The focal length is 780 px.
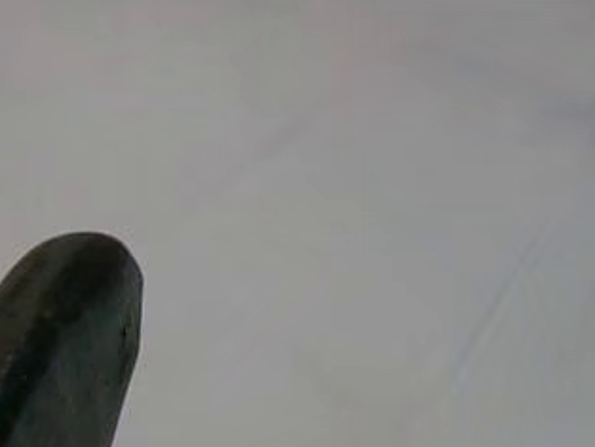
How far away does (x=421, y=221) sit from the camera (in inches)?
10.52

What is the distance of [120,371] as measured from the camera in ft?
0.32

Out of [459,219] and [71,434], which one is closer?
[71,434]

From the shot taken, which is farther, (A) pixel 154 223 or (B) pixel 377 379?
(A) pixel 154 223

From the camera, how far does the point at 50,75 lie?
375 millimetres

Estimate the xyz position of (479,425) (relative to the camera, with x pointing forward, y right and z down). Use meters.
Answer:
(0.191, 0.046, 0.051)

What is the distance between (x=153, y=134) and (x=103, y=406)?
0.795 feet

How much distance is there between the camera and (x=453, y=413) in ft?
0.64

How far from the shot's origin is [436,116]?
333 mm

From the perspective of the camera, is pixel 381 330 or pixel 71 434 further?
pixel 381 330

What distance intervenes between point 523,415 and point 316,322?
6.4cm

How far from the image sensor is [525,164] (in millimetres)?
299

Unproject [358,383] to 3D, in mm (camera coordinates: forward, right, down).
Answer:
(204, 16, 42)

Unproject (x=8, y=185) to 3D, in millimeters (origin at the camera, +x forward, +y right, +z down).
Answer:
(292, -106, -14)

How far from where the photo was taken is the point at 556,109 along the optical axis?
0.34 meters

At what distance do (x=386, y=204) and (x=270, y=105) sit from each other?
0.09m

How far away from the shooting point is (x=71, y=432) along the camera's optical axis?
78 millimetres

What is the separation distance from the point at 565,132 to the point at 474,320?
0.431 feet

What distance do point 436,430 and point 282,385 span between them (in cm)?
4.2

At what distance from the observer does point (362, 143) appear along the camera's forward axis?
31.4cm

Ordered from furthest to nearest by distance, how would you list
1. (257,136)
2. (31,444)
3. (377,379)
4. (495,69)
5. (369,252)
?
(495,69), (257,136), (369,252), (377,379), (31,444)

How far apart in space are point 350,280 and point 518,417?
0.226 feet

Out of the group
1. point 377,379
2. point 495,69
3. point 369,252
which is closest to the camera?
point 377,379
